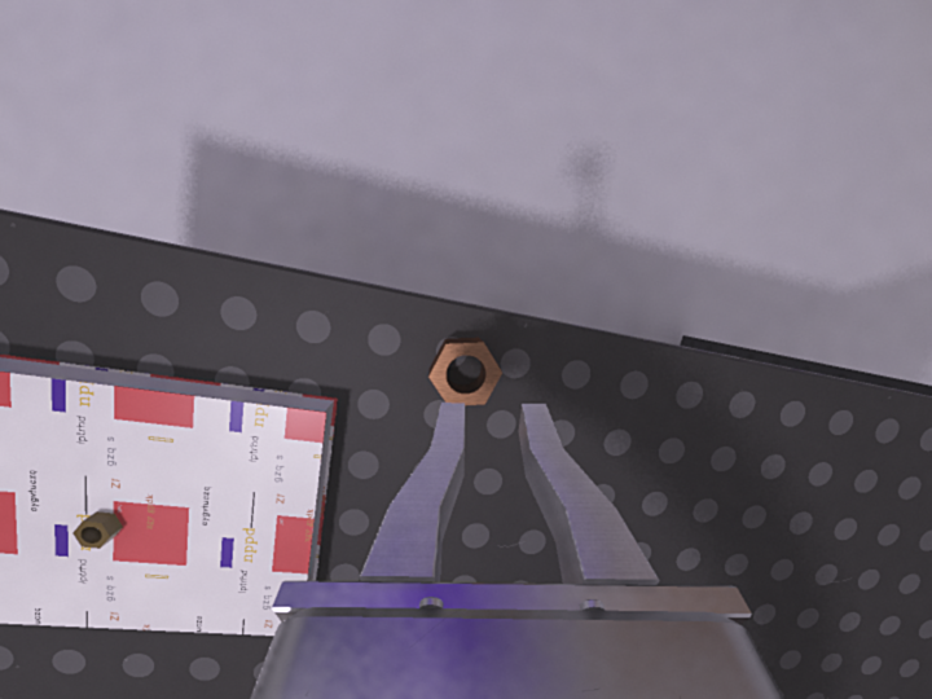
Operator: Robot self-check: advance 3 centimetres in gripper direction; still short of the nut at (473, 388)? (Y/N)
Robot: Y.
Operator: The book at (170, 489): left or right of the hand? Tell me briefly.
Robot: Left, as far as I can tell.
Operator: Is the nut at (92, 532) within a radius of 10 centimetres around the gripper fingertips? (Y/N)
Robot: N.
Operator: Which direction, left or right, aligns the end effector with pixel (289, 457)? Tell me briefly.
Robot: Looks like left.
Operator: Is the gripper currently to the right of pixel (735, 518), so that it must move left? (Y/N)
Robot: N.
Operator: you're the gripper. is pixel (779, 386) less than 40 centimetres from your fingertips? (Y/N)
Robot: Y.
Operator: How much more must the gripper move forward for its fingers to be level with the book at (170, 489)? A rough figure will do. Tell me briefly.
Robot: Approximately 2 centimetres.
